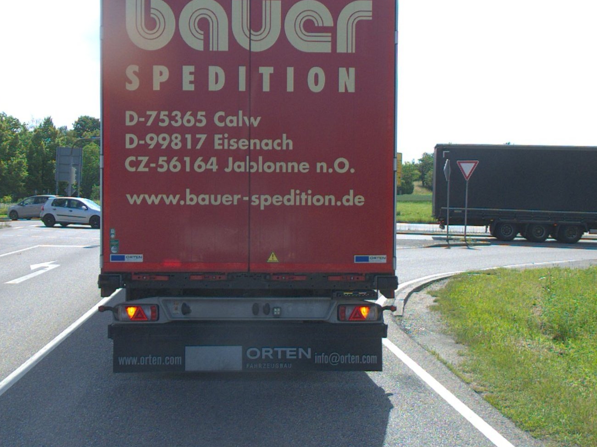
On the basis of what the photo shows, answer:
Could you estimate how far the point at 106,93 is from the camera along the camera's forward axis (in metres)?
5.96

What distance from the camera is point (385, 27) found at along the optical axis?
20.6ft

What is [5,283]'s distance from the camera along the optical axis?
13117mm

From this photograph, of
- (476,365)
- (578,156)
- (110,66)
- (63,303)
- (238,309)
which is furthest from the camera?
(578,156)

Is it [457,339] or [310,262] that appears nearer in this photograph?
[310,262]

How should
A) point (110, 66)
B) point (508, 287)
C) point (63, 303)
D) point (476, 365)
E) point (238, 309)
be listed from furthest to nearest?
point (508, 287)
point (63, 303)
point (476, 365)
point (238, 309)
point (110, 66)

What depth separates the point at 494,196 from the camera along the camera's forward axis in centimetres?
3268

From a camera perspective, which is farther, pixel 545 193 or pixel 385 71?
pixel 545 193

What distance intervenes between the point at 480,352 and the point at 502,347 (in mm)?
295

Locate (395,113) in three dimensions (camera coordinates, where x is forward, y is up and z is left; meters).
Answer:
(6.36, 0.90, -0.83)

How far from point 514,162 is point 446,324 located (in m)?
23.7

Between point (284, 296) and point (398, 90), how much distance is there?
2.96 m

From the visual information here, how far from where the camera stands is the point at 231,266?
6.27 metres

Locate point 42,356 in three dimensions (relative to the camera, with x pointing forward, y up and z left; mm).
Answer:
(7193, -1259, 2529)

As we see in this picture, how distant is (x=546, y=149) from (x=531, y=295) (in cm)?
1906

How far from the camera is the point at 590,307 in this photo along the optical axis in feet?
40.6

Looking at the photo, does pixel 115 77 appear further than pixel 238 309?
No

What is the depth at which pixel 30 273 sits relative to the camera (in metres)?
14.9

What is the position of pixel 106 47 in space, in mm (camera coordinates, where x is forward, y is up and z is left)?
(5914, 1369, 1563)

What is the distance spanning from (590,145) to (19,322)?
2824cm

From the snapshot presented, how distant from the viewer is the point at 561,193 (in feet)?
106

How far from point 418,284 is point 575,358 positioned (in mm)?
5940

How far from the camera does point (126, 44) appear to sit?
613 cm
